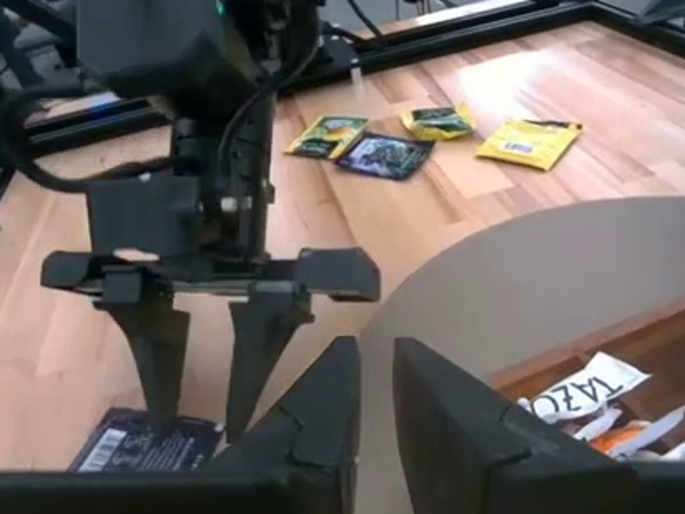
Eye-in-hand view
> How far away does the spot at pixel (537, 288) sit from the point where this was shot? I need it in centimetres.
33.8
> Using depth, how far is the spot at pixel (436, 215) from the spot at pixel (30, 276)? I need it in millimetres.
335
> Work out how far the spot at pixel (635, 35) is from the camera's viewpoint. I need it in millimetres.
618
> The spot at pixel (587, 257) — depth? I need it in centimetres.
35.2
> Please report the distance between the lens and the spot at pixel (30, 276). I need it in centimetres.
43.9
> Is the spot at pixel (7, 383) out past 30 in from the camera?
No.
